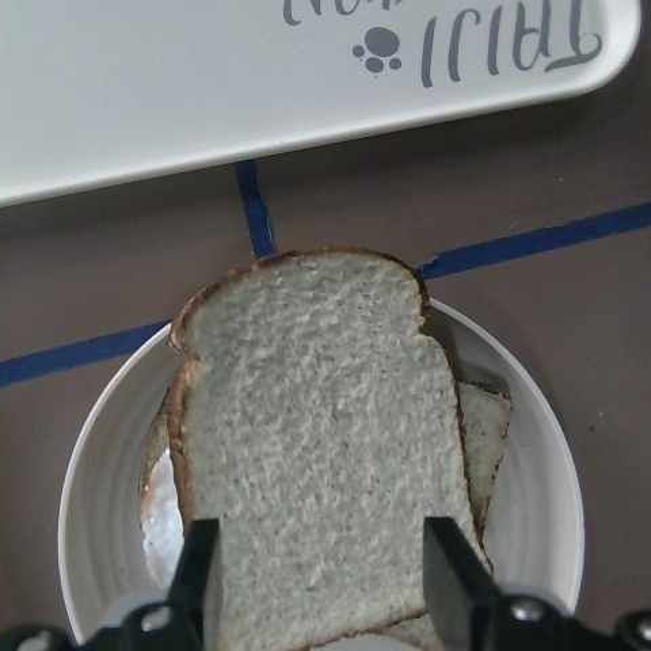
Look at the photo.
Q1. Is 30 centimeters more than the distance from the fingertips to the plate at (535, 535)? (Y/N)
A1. Y

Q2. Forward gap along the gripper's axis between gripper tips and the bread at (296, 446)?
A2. Around 5.9 centimeters to go.

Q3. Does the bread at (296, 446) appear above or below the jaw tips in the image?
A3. In the image, the bread at (296, 446) is above the jaw tips.

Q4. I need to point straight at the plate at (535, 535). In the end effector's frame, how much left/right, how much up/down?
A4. Move the gripper 9.3 centimeters to the right and 3.7 centimeters down.

